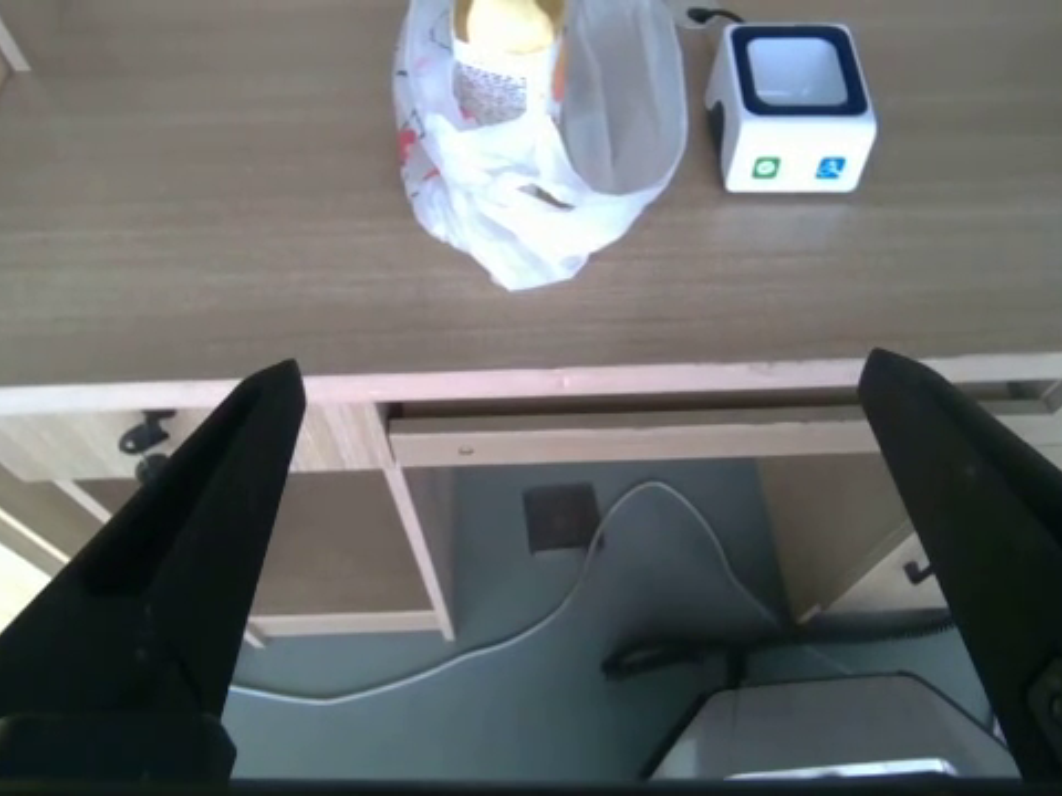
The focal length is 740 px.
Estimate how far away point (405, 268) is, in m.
0.48
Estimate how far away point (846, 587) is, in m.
0.88
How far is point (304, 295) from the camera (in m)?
0.47
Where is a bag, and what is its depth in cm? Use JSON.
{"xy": [483, 173], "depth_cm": 37.3}
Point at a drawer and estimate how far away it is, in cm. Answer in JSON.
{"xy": [47, 445], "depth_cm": 51.2}
